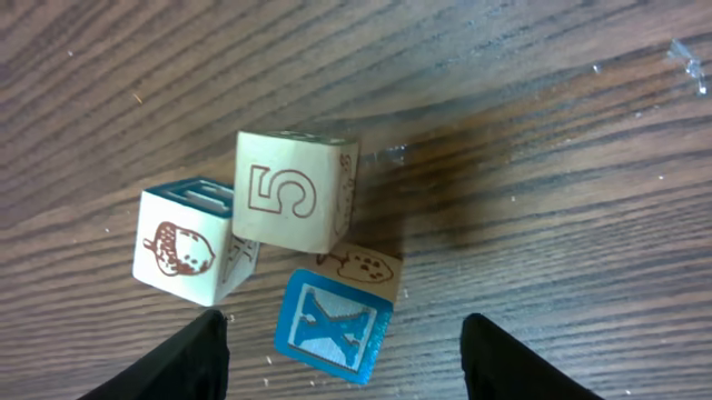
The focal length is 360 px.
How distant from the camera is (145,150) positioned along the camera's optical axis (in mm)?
140

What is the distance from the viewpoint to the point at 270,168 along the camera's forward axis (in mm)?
98

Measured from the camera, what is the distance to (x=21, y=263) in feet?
0.544

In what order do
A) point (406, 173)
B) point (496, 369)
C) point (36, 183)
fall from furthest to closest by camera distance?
point (36, 183) → point (406, 173) → point (496, 369)

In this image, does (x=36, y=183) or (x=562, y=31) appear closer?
(x=562, y=31)

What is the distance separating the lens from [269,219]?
0.332 ft

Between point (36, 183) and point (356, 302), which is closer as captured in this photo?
point (356, 302)

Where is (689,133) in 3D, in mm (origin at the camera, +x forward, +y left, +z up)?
(102, -96, 18)

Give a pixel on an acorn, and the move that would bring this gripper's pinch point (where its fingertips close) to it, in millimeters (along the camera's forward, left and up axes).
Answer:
(184, 247), offset (15, 51, 20)

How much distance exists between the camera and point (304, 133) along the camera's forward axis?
0.393 feet

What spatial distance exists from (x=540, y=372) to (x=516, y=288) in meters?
0.062

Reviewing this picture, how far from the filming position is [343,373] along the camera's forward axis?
0.347 ft

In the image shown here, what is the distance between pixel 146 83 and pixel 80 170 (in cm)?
5.0

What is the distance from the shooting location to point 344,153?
0.101 m

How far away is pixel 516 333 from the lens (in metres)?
0.124

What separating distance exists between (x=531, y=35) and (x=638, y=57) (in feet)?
0.097

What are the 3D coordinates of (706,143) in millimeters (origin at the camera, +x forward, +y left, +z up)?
(102, -101, 16)
